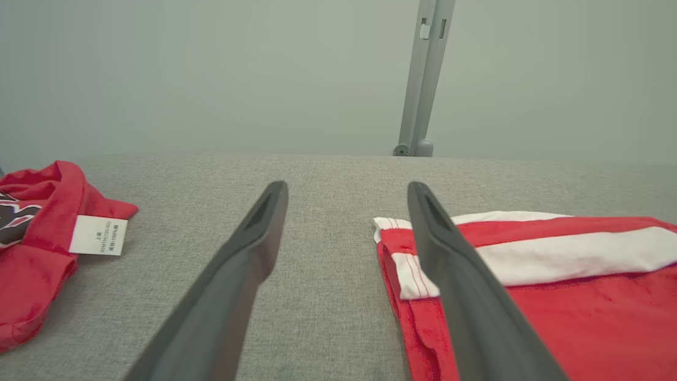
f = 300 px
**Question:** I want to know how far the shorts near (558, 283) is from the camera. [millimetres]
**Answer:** Relative to the camera, the shorts near (558, 283) sits at a depth of 194 millimetres.

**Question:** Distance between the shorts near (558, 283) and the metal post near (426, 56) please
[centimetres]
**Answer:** From the shorts near (558, 283) to the metal post near (426, 56) it is 52 centimetres.

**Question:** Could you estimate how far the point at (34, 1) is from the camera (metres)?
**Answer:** The point at (34, 1) sits 0.49 metres from the camera.

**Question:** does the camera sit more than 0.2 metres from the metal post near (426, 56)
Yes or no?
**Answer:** Yes

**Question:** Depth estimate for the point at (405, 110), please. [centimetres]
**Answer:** The point at (405, 110) has a depth from the camera of 64 centimetres.

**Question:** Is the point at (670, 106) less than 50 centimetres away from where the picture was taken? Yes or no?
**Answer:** No

